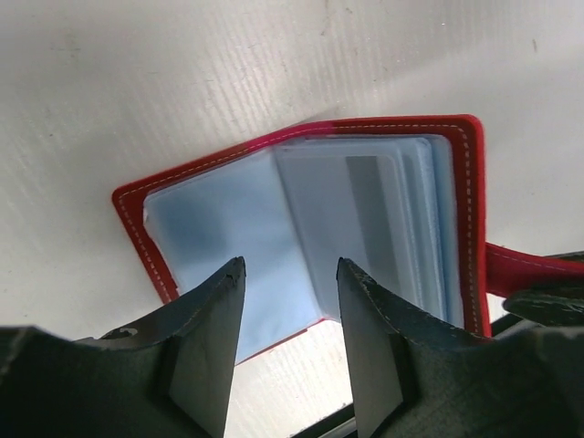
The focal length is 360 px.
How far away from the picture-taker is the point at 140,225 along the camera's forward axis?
0.479ft

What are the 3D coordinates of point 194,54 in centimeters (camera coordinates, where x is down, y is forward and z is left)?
(-6.4, 13.3, 3.7)

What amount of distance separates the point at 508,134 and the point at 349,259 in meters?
0.13

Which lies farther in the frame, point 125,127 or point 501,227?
point 501,227

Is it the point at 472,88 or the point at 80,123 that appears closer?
the point at 80,123

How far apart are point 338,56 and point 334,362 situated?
162mm

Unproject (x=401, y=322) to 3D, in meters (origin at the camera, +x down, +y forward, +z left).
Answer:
(0.022, 0.081, -0.024)

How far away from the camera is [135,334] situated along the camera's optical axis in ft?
0.24

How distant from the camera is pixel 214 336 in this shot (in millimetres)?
96

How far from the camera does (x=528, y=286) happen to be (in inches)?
4.33

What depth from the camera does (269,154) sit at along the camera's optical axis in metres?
0.15

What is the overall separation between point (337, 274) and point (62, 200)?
0.11 metres

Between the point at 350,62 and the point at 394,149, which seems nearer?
the point at 394,149

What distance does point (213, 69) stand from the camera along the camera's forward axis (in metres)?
0.14

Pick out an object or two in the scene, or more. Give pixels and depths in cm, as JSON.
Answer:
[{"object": "card holder", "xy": [304, 235], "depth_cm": 16.5}, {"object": "credit cards", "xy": [379, 229], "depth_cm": 13.1}]

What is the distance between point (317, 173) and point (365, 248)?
35mm

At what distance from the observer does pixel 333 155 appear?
131mm

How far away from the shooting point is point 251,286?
165mm
